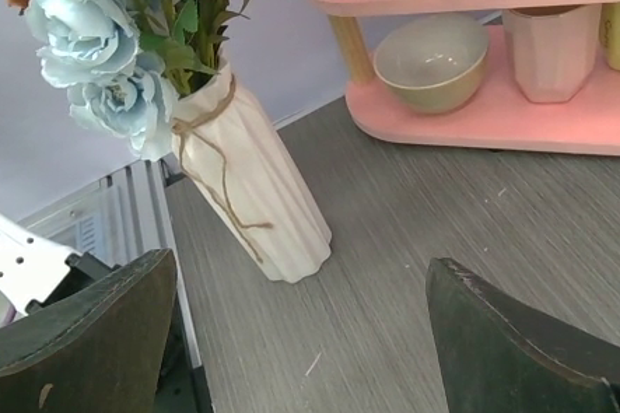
Looking at the pale-blue bloom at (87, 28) and the bowl at (433, 58), which would be longer if you measured them in real life?
bowl
Tell me whether the bowl at (433, 58) has to head closer to the camera or farther from the camera to reach the pale-blue bloom.
closer
Does the pale-blue bloom need moving right or left to be centred horizontally in the frame?
right
